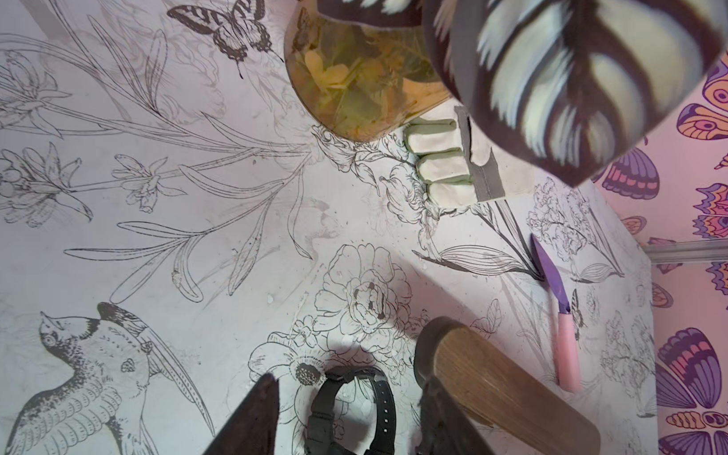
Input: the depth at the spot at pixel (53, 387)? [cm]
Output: Maybe 16.1 centimeters.
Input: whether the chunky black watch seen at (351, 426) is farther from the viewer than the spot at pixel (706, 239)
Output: No.
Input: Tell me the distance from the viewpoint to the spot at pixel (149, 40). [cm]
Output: Roughly 21.3 centimeters from the viewpoint.
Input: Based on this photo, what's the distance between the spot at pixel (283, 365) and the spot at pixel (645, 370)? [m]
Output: About 0.792 meters, straight-line.
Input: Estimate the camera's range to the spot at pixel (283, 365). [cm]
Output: 23.3 centimeters, roughly.
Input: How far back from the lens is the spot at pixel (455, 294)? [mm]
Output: 358 millimeters from the camera.
